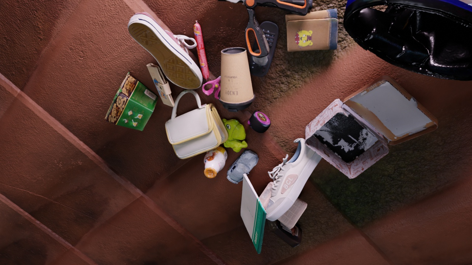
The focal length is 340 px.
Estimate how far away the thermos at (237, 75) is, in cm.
83.2
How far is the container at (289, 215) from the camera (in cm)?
100.3
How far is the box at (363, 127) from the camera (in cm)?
82.4
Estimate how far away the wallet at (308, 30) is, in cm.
77.1
